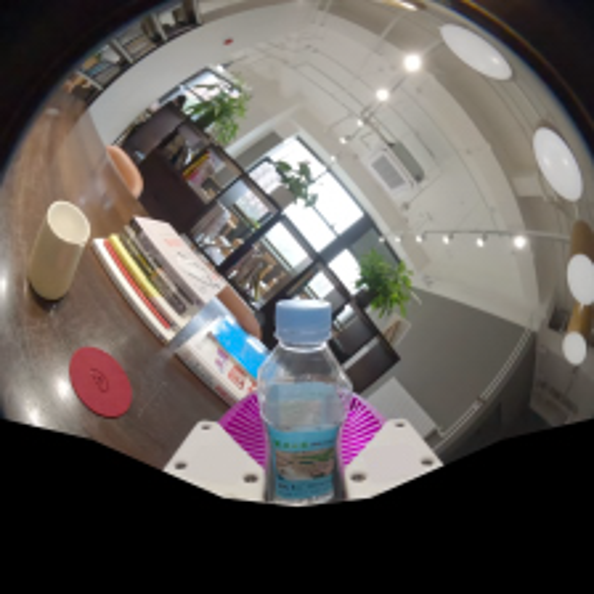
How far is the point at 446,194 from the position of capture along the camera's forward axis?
3.569m

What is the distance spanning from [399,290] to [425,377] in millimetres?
2393

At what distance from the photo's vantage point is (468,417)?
2.043 meters

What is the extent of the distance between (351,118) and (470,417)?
19.369ft

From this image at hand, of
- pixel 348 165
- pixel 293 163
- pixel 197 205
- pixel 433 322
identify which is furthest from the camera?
pixel 293 163

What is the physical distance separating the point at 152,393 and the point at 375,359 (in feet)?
6.835

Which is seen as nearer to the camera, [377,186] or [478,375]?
[478,375]

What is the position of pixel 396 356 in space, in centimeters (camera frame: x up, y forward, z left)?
(-51.2, 180.2, -83.8)

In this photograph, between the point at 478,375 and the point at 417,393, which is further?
the point at 417,393

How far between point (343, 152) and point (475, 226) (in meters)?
3.743

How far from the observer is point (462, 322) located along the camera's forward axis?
3433 mm

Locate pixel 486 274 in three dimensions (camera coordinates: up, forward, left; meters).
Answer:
(0.444, 3.491, -3.828)

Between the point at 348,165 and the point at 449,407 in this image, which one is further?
the point at 348,165

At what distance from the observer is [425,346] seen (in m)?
3.793

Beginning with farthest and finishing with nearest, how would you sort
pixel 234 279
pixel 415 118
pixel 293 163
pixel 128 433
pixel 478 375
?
1. pixel 293 163
2. pixel 415 118
3. pixel 478 375
4. pixel 234 279
5. pixel 128 433

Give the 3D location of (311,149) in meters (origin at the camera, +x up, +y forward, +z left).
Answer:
(4.114, 5.576, -0.390)

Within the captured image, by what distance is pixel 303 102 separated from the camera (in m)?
4.491

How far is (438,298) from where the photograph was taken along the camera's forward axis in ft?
14.646

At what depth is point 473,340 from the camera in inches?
115.68

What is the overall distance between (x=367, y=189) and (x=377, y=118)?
214.8 cm

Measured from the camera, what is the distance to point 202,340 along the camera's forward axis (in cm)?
39.8

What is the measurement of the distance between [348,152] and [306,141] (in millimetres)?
1282

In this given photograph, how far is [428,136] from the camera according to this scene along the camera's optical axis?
283.8cm
